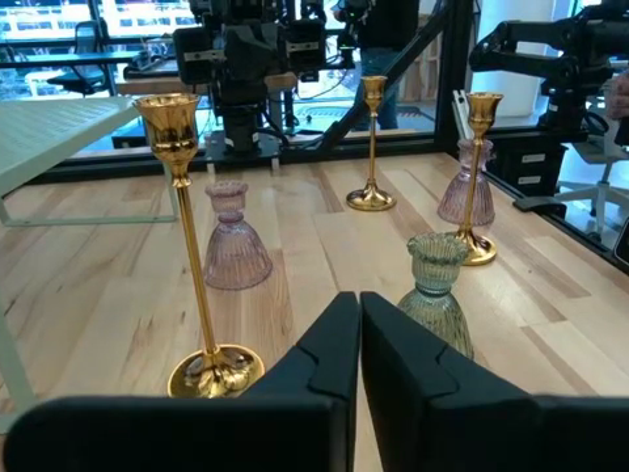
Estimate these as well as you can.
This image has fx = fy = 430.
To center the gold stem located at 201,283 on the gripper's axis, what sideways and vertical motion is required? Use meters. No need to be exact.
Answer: The alignment correction needed for the gold stem located at 201,283 in the tool frame is 0.09 m left and 0.06 m down.
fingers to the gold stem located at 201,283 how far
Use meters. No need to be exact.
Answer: The straight-line distance between the gripper tips and the gold stem located at 201,283 is 0.18 m.
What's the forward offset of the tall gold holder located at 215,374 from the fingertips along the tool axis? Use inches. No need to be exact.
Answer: Along the gripper's pointing direction, the tall gold holder located at 215,374 lies ahead of the fingertips by 6 in.
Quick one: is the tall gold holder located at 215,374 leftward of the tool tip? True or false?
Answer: true
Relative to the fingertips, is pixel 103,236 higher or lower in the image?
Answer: In the image, pixel 103,236 appears higher than the fingertips.
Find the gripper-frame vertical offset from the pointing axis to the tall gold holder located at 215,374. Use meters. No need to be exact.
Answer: The TCP, moving up or down in the gripper frame to center on the tall gold holder located at 215,374, needs to go 0.13 m down.
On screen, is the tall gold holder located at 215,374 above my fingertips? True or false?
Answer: False.
